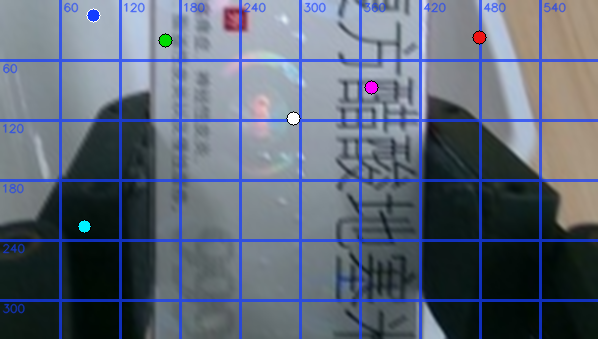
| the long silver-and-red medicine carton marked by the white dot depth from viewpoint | 89 millimetres. |
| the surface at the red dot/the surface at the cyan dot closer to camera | The surface at the cyan dot. |
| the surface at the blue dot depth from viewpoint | 278 millimetres. |
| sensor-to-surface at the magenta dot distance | 90 millimetres. |
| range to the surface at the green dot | 86 millimetres. |
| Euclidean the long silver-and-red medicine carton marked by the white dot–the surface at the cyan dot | 34 millimetres. |
